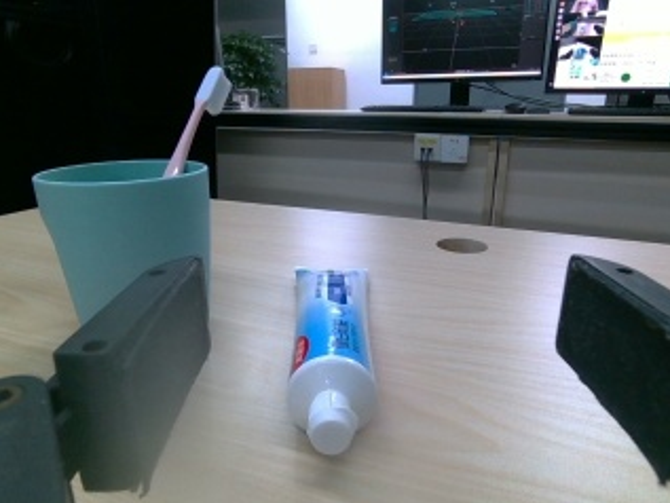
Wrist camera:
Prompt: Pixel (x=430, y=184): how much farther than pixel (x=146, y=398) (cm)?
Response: 143.1 cm.

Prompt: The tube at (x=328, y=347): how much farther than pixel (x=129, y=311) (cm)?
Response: 12.0 cm.

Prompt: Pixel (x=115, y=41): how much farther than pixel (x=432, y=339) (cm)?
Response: 100.6 cm.

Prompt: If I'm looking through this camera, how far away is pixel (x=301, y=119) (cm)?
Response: 142.5 cm.

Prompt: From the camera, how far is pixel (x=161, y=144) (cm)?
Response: 147.3 cm.

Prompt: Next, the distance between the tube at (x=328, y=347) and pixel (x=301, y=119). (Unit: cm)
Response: 131.4 cm.

